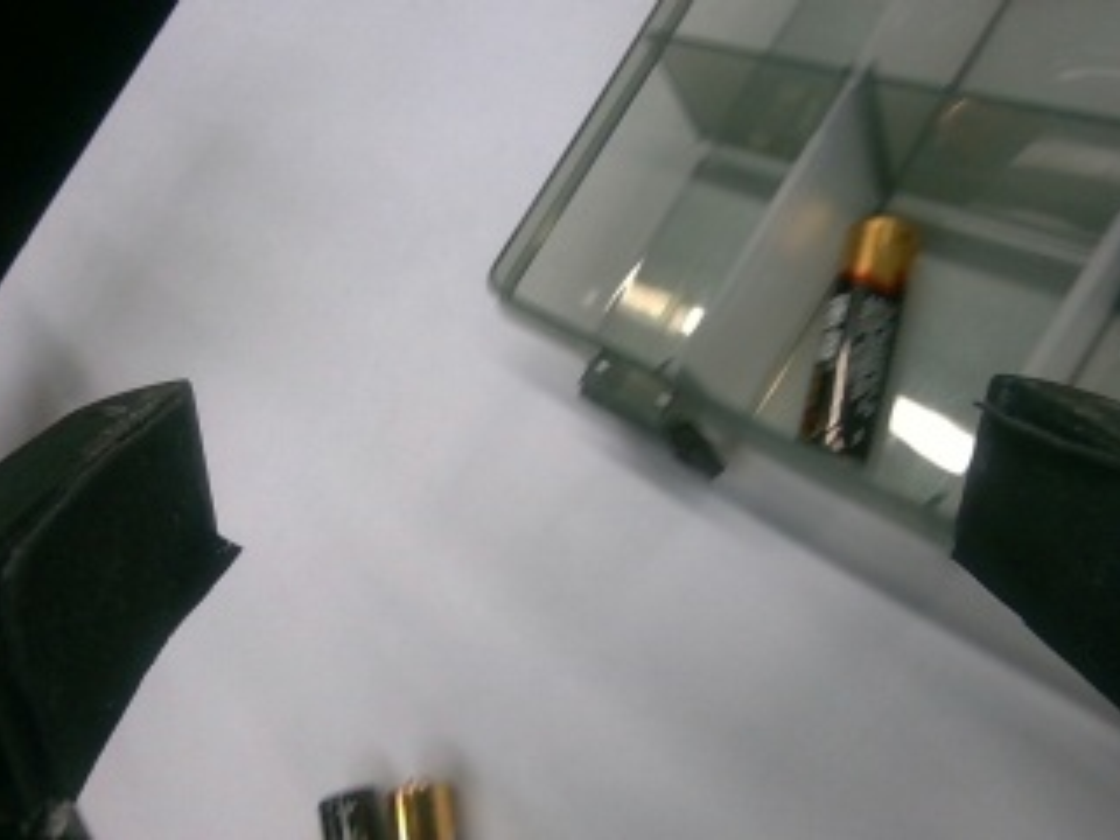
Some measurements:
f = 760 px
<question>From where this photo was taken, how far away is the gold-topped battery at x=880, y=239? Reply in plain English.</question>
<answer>The z-distance from the camera to the gold-topped battery at x=880, y=239 is 149 millimeters.</answer>
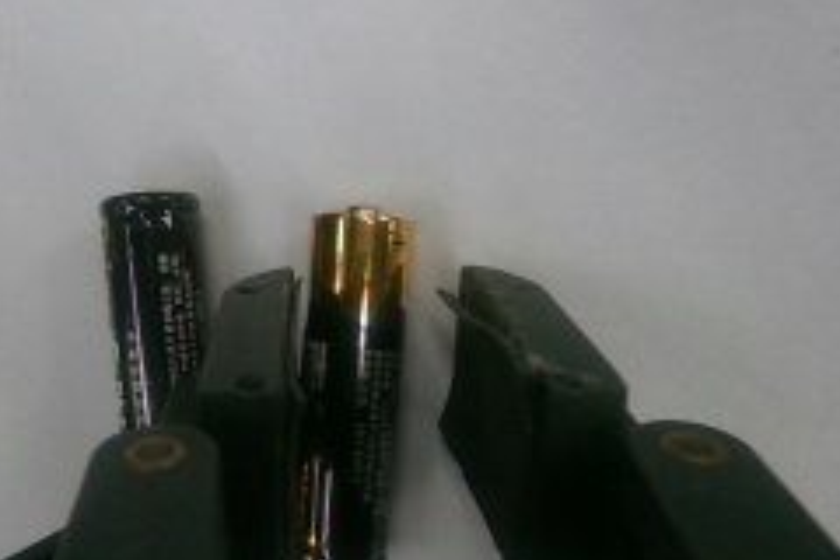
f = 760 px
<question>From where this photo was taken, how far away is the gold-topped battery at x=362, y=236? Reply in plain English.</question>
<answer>The z-distance from the camera to the gold-topped battery at x=362, y=236 is 92 millimeters.</answer>
